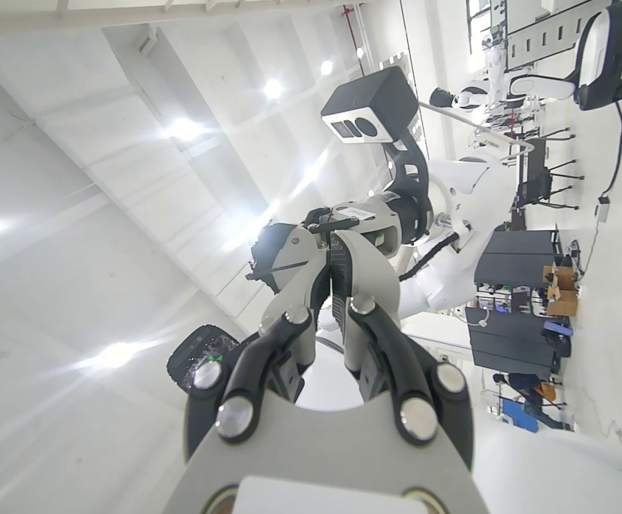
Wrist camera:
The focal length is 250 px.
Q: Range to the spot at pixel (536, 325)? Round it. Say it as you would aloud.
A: three hundred eighty-seven centimetres
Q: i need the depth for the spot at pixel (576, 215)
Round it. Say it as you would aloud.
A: three hundred seven centimetres
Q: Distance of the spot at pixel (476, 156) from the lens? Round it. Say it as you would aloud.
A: twenty-six centimetres
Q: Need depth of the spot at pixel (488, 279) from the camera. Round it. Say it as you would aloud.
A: four hundred thirty-seven centimetres
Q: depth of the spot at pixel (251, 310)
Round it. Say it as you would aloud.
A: five hundred sixty-nine centimetres
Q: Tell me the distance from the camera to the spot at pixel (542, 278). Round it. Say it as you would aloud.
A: three hundred ninety-three centimetres
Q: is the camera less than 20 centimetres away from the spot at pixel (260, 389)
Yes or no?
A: yes
